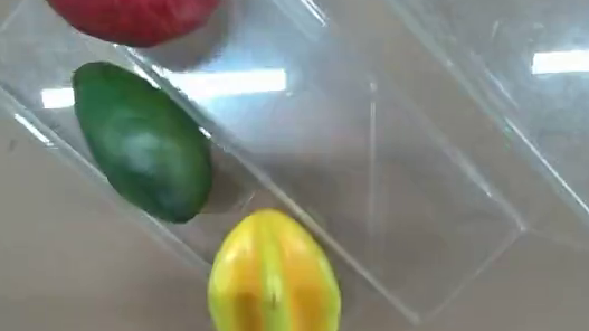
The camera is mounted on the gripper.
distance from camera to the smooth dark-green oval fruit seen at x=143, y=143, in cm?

21.4 centimetres

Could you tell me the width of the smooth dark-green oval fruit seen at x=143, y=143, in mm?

52 millimetres

